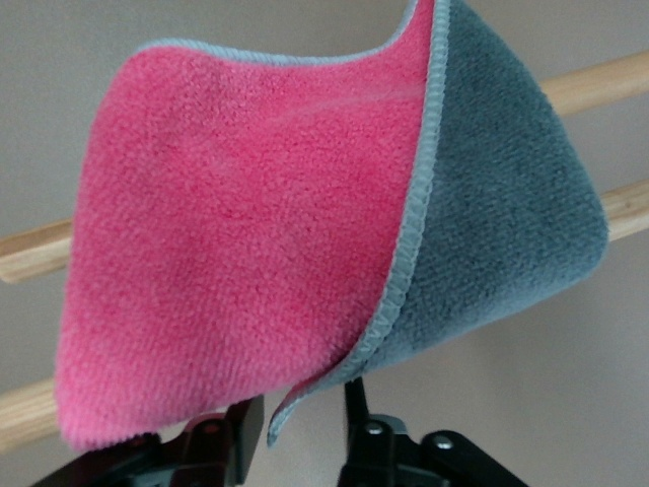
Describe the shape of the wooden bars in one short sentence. They are long, straight and rod-like.
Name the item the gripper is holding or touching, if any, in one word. Cloth
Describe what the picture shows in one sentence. A fuzzy cloth, pink on one side and grey-blue on the other, hangs in front of two light wooden rods, with black gripper fingers at the bottom of the view.
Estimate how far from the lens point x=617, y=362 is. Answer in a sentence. That's 27.4 cm.
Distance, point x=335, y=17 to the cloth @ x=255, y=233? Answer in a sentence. The distance is about 17.4 cm.
